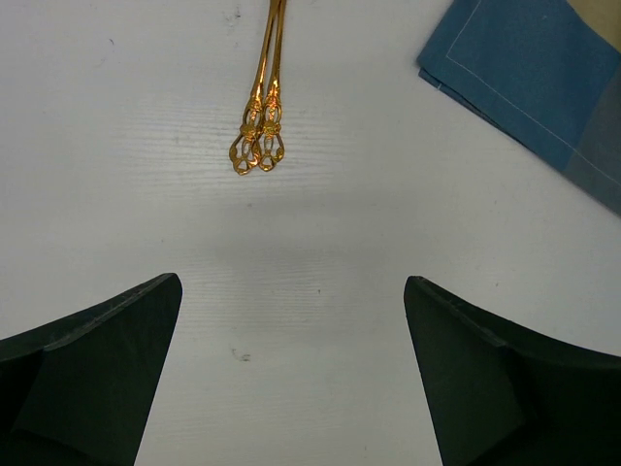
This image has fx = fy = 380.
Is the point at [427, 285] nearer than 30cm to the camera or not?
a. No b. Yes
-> b. Yes
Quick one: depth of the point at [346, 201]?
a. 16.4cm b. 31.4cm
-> b. 31.4cm
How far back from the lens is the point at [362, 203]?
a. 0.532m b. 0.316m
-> b. 0.316m
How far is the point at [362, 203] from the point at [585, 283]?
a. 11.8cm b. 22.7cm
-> b. 22.7cm
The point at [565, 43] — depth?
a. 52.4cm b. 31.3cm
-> b. 31.3cm
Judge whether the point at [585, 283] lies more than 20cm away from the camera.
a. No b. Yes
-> b. Yes
